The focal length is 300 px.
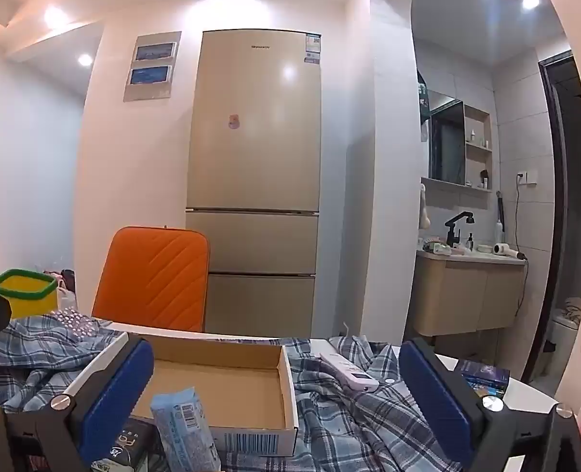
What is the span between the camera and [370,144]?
1.29m

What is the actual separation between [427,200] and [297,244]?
1.04 meters

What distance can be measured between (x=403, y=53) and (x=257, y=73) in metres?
0.75

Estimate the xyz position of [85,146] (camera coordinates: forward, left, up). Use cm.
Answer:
(149.3, 129.3, 59.2)

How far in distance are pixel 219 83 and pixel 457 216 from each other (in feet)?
4.79

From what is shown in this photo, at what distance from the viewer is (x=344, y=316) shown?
153.2cm

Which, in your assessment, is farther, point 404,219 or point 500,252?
point 500,252

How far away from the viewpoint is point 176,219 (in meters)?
1.59

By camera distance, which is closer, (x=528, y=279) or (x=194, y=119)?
(x=194, y=119)

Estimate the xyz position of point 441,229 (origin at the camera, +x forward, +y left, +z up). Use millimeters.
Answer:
(1725, -967, 54)

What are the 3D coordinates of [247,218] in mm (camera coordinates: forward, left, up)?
(1123, 163, 67)

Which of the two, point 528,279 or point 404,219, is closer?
point 404,219

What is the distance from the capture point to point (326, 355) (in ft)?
1.44

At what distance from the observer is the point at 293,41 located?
3.568ft

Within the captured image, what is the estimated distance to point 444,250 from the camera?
126.6 centimetres

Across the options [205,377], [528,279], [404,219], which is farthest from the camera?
[528,279]

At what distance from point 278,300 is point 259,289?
9.0cm

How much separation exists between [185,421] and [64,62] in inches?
130.67

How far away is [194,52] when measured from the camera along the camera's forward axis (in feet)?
4.97

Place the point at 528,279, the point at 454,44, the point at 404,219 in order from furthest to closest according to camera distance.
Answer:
the point at 454,44
the point at 528,279
the point at 404,219

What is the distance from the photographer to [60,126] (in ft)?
8.07

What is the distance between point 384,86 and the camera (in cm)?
121.5

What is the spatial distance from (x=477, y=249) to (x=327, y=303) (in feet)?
3.57
